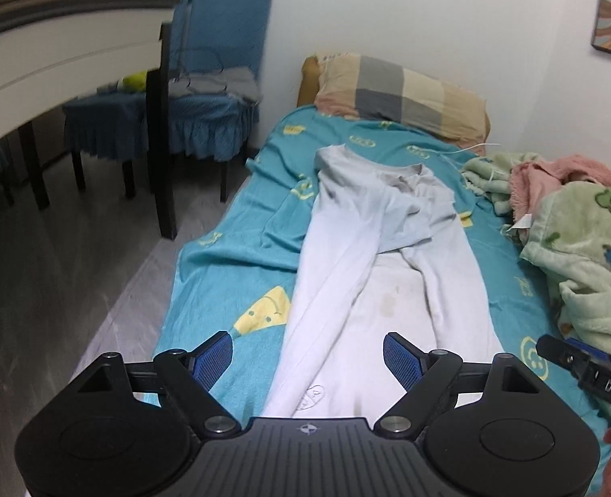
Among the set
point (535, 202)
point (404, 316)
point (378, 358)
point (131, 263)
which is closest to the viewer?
point (378, 358)

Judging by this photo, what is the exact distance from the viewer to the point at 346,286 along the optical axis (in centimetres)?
34.0

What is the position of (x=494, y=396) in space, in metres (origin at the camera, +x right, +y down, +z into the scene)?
(0.051, 0.039, 0.061)

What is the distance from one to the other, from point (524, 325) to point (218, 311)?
0.45 m

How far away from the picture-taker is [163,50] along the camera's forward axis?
1.851 ft

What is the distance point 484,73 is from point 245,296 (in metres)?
1.42

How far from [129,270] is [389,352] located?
36.12 inches

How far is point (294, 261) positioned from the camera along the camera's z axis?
1.230 feet

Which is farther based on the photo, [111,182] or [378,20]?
[111,182]

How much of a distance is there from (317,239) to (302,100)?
3.107ft

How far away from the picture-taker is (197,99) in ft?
2.89

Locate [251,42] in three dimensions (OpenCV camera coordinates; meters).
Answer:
(-0.237, -0.908, 1.072)

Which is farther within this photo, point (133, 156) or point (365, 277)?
point (133, 156)

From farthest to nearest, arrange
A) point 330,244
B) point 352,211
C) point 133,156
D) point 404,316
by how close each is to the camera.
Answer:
point 133,156 > point 352,211 > point 330,244 > point 404,316

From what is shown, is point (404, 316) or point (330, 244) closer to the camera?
point (404, 316)

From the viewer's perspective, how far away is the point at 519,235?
57.2 centimetres

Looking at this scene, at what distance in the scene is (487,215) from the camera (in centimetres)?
68.7

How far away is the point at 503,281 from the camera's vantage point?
44.7 cm

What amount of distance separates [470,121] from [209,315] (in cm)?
118.4

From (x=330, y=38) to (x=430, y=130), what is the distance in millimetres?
593

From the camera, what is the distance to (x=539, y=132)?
3.423 feet

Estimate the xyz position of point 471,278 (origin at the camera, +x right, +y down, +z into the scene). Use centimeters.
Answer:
(23.6, 4.1, 38.0)

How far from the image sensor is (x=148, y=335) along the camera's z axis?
68.2 centimetres
